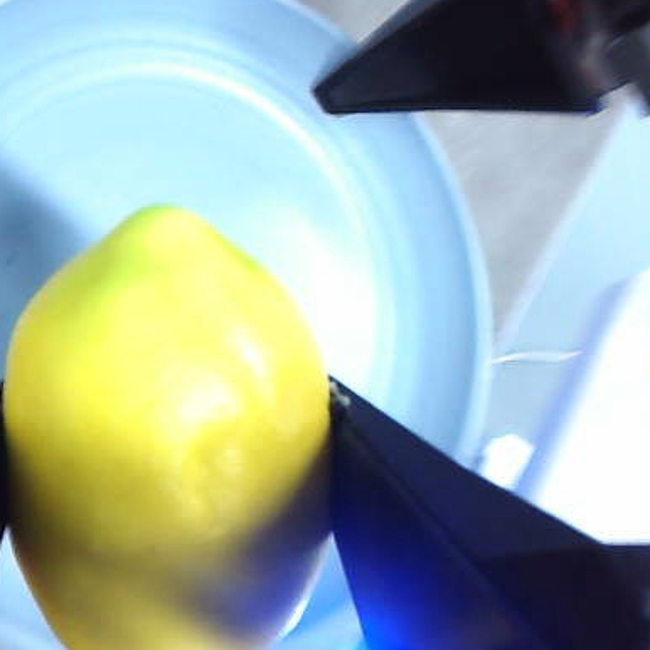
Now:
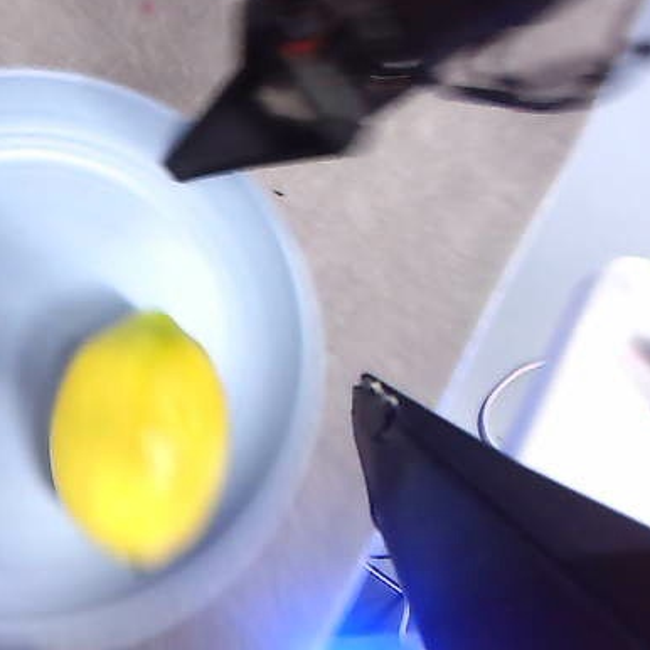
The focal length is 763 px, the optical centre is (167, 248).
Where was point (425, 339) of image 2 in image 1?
hidden
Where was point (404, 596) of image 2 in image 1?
on the gripper
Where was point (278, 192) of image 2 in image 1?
hidden
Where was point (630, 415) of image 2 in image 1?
out of view
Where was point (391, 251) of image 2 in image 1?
hidden
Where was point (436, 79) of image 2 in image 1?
moved
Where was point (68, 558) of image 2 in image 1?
on the gripper
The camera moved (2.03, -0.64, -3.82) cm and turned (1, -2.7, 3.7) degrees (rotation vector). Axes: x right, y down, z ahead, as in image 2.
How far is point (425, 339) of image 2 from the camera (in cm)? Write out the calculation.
In image 1: hidden, so can't triangulate
Depth ≈ 39.2 cm
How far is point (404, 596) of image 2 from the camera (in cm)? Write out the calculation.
In image 1: it moves with the camera, so can't triangulate
Depth ≈ 5.3 cm
